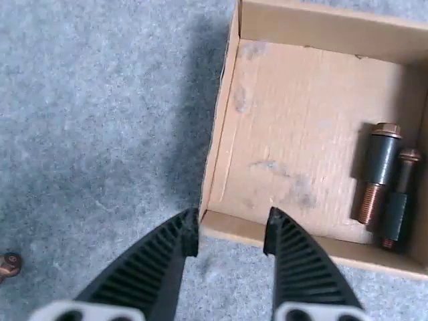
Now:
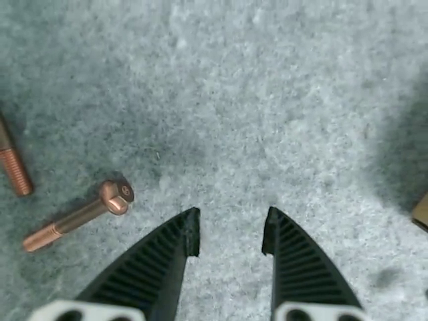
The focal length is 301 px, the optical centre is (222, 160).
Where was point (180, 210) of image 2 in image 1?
[61, 261]
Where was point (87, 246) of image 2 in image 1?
[8, 306]
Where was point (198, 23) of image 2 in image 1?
[41, 138]
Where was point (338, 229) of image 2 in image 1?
hidden
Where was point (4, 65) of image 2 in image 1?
out of view
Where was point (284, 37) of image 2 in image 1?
[93, 130]
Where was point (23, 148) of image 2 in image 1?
out of view
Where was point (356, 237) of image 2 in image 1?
hidden
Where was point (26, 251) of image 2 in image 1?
out of view
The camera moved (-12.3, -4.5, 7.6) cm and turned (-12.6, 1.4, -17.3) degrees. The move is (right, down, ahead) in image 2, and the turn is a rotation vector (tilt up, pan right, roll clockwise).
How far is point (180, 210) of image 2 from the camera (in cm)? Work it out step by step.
In image 1: (61, 261)
Lens distortion: small
Corrected for the turn = (61, 261) rotated by (12.6, -1.4, 17.3) degrees = (44, 142)
Parallax in x = 44 − 180 = -136 px
Pixels from centre = 44 − 222 = -178 px
Depth = (focal length × move right − pixels from centre × move ahead) / parallax = (301 × (-12.3) − (-178) × 7.6) / (-136) = (-3702.3 − (-1352.8)) / (-136) = -2349.5 / (-136) = 17.3 cm
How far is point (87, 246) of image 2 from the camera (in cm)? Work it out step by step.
In image 1: (8, 306)
Lens distortion: small
Corrected for the turn = (8, 306) rotated by (12.6, -1.4, 17.3) degrees = (-14, 167)
Parallax in x = -14 − 87 = -101 px
Pixels from centre = -14 − 222 = -236 px
Depth = (focal length × move right − pixels from centre × move ahead) / parallax = (301 × (-12.3) − (-236) × 7.6) / (-101) = (-3702.3 − (-1793.6)) / (-101) = -1908.7 / (-101) = 18.9 cm
